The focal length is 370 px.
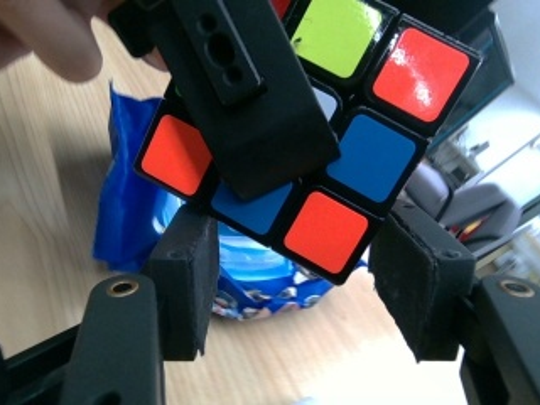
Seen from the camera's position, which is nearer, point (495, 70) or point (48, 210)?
point (48, 210)

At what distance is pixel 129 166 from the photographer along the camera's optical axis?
7.50 inches

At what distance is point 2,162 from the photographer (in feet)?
0.59

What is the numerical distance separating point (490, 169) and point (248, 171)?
4.31 m

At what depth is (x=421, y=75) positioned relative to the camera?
0.09 m

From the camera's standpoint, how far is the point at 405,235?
0.08 m

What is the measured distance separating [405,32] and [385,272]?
6.0cm

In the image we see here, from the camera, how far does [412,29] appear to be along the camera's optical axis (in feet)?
0.30

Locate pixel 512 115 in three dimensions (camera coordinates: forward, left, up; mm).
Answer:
(3727, -2457, 883)

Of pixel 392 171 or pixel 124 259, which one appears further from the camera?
pixel 124 259

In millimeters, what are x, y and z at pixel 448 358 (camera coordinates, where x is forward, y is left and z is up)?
(77, -38, -33)

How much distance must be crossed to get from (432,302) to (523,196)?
426.6 centimetres

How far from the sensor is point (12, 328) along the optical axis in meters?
0.14

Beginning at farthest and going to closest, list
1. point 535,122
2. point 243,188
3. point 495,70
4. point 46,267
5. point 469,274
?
point 535,122
point 495,70
point 46,267
point 243,188
point 469,274

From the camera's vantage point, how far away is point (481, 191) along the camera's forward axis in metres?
2.93

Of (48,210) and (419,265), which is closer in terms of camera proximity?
(419,265)

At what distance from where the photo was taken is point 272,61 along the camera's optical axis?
0.251 feet

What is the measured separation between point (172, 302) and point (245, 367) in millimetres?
142

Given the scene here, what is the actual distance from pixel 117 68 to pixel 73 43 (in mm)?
215

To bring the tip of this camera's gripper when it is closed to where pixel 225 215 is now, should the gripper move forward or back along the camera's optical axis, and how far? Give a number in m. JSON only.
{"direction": "back", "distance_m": 0.024}

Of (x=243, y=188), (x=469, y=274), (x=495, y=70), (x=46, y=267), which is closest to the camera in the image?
(x=469, y=274)

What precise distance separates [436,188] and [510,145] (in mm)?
1301

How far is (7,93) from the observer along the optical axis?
0.699ft

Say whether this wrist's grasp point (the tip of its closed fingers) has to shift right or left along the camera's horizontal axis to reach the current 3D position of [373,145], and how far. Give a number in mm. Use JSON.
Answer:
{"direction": "right", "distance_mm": 19}

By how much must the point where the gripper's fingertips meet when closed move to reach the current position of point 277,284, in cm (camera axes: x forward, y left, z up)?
(12.8, 0.3, -4.5)

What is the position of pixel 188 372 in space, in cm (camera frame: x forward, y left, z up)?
(17.2, 3.9, -8.0)

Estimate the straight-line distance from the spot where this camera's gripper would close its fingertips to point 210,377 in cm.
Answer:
10.8
